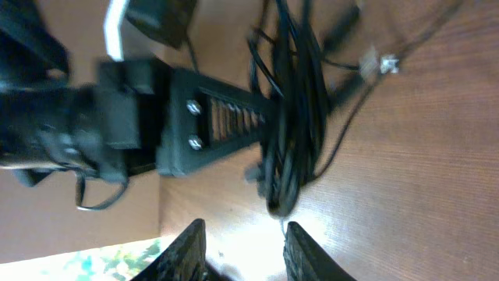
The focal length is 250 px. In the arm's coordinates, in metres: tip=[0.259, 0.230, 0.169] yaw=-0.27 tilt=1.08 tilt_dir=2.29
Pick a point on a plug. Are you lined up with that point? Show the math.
Plug: pixel (387, 63)
Spot straight below the gripper: (446, 197)
Error right in the picture ≈ -0.040 m
Error up in the picture ≈ 0.117 m
Picture right, in the arm's axes = (cos(yaw), sin(yaw)) = (cos(-0.27), sin(-0.27)) = (0.964, -0.267)
Picture up, in the arm's axes = (-sin(yaw), cos(yaw)) = (0.267, 0.964)
Move = error right · picture right + error up · picture up = -0.040 · (0.964, -0.267) + 0.117 · (0.267, 0.964) = (-0.007, 0.123) m
Target = tip + move = (0.259, 0.230) + (-0.007, 0.123) = (0.252, 0.353) m
Length of the move = √((-0.007)² + 0.123²) = 0.123 m
Lined up (within 0.02 m)? 0.123 ≥ 0.02, so no
